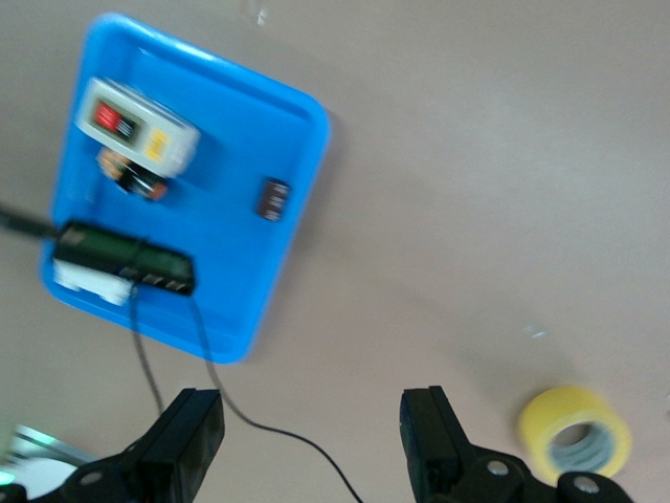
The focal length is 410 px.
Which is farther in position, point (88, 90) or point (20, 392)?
point (20, 392)

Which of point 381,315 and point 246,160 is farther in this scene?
point 381,315

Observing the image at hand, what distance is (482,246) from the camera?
46.6cm

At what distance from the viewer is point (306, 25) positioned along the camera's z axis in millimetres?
413

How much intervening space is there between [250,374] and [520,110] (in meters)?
0.451

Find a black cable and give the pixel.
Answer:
(209, 367)

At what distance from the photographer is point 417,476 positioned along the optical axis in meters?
0.141

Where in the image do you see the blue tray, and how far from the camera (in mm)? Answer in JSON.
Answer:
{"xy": [304, 126], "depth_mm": 440}

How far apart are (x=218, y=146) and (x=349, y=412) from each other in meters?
0.375

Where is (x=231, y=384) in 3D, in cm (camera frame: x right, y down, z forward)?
(-14.3, 17.2, 54.3)

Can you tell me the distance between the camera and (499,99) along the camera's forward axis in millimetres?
421

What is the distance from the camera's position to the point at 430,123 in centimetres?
43.2

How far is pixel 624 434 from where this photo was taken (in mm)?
474

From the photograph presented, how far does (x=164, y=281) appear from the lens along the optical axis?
412mm

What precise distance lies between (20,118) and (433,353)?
1.842 feet

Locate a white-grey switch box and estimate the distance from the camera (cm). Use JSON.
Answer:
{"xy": [137, 131], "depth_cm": 40.3}

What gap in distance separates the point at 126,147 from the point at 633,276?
1.883ft

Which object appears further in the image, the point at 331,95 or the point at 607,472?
the point at 607,472

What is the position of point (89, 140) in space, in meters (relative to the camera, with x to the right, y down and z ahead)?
(-0.272, -0.126, 0.439)

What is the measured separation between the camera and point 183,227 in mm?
484
